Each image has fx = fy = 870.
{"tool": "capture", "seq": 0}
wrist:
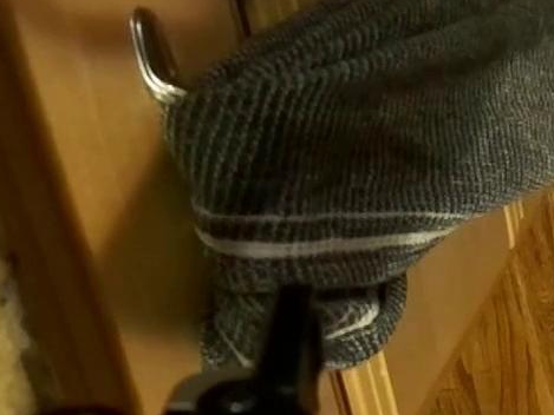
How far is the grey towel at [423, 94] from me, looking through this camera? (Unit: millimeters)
321 mm.
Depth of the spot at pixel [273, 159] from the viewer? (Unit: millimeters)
260 mm.
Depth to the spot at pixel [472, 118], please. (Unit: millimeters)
346 mm.
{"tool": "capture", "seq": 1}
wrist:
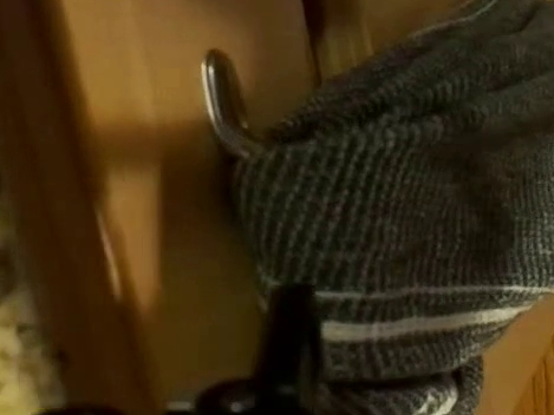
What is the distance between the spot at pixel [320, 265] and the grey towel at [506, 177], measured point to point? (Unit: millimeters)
89 mm.
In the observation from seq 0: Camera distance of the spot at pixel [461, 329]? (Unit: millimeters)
512 mm.
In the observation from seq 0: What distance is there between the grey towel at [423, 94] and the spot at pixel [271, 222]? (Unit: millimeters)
95 mm.
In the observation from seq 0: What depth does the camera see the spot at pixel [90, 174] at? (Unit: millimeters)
242 mm.
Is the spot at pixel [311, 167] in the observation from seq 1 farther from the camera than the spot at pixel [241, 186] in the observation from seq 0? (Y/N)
N.
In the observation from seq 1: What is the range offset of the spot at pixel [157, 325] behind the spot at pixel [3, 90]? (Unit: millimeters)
44 mm.
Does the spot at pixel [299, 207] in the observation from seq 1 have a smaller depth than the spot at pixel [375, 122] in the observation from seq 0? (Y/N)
Y.
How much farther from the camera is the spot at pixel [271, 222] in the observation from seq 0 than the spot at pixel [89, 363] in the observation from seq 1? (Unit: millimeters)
86 mm.
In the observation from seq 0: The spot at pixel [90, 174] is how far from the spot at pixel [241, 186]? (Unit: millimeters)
43 mm.
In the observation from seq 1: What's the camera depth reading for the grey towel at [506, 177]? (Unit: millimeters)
280 mm.
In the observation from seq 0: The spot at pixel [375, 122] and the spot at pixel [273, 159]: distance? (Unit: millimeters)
51 mm.
